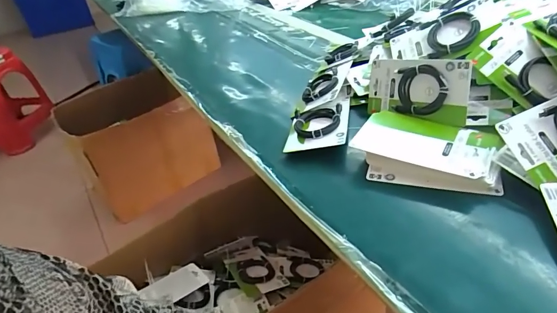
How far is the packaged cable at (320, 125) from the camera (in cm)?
64.8
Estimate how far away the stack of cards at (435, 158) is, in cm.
56.1
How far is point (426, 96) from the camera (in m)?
0.62
